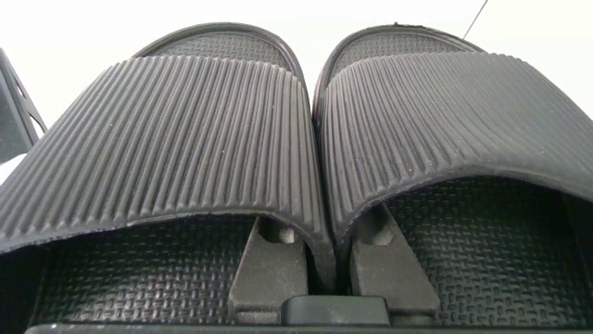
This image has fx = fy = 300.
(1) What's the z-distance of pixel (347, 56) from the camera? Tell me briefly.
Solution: 130 millimetres, roughly.
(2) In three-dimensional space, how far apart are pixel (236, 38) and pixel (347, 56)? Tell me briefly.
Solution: They're about 52 millimetres apart.
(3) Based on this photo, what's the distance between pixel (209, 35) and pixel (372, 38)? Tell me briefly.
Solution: That's roughly 75 millimetres.
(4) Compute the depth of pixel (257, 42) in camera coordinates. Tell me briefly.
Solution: Roughly 138 millimetres from the viewpoint.
